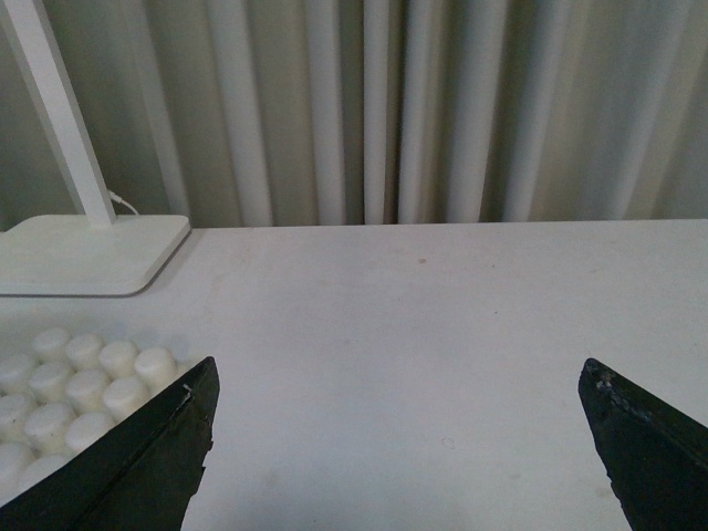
Input: From the camera's point of view, is point (277, 131) or point (479, 394) farther away?
Output: Point (277, 131)
Input: Point (405, 337) — depth (cm)?
Output: 39.0 cm
Input: From where this photo was taken, how far away is point (419, 403) (cm)?
Output: 32.6 cm
Input: Point (84, 256) is how far from the camera (cm)?
Output: 48.9 cm
Input: distance camera point (422, 187)
Measure in cm.
Output: 58.3 cm
Input: Please report the distance between the lens and point (143, 146). Measure in cm.
Output: 58.5 cm
Input: Based on this photo, what's the distance between point (277, 131) and point (143, 146) (cm)?
Output: 18.1 cm
